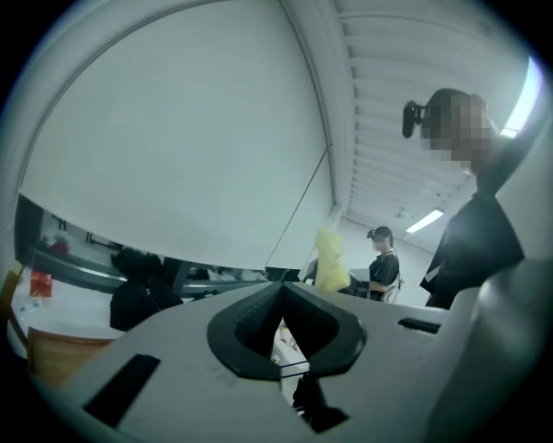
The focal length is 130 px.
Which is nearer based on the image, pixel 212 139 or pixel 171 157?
pixel 171 157

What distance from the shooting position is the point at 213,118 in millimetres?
477

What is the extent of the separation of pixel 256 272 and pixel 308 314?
2301 mm

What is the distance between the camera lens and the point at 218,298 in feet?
0.24

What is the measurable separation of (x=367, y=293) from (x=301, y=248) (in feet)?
6.37

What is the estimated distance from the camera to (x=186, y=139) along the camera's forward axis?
1.404 feet

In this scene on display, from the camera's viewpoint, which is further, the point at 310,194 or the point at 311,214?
the point at 311,214

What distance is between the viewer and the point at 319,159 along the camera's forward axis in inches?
59.79

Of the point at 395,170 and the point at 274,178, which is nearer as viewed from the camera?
the point at 274,178

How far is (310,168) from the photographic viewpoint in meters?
1.41

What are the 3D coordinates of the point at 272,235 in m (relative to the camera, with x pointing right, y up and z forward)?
(-0.053, -0.153, 1.234)

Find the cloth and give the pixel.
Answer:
(330, 259)

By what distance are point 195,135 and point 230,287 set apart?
50.34 inches

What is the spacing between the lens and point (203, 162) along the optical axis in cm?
52.7

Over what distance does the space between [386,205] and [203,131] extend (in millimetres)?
3188

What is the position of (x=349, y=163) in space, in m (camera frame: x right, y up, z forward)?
(1.173, 0.918, 1.900)

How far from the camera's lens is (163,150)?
1.235 feet

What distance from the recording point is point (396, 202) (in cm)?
203.6
